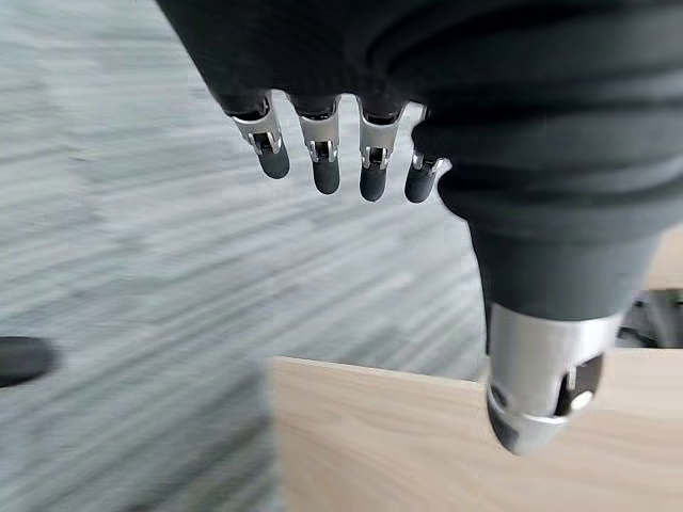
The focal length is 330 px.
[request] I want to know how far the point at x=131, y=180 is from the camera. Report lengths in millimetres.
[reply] Around 548 millimetres.
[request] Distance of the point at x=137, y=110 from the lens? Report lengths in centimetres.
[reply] It's roughly 56.8 centimetres from the lens.
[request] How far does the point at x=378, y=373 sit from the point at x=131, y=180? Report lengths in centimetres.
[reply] The distance is about 50.8 centimetres.
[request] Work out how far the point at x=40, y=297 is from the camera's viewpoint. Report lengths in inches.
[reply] The camera is 18.1 inches from the point at x=40, y=297.
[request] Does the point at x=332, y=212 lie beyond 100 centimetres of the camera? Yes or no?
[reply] No.
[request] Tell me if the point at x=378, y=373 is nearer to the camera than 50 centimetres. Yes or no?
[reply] Yes.
